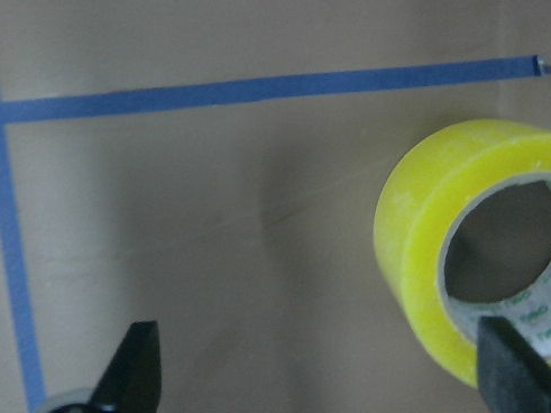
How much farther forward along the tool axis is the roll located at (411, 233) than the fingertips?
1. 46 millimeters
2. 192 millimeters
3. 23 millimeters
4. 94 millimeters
1
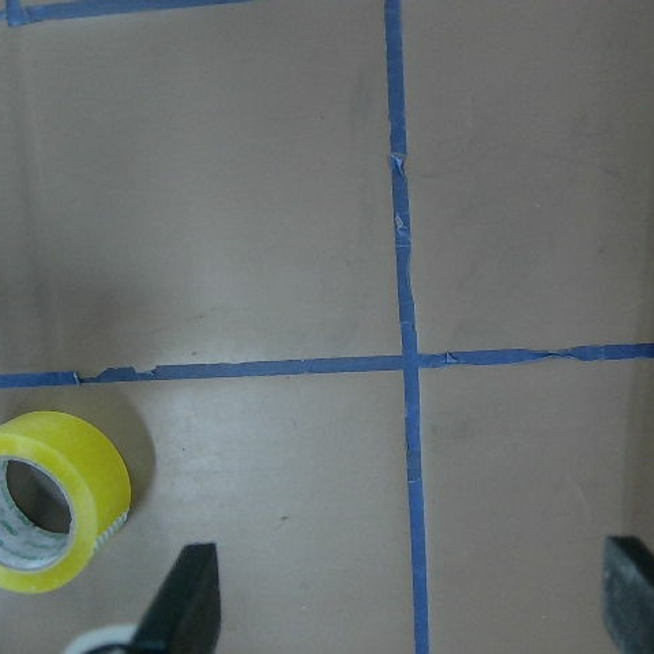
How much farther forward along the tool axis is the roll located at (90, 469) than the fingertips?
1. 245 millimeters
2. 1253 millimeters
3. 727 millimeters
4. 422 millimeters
1
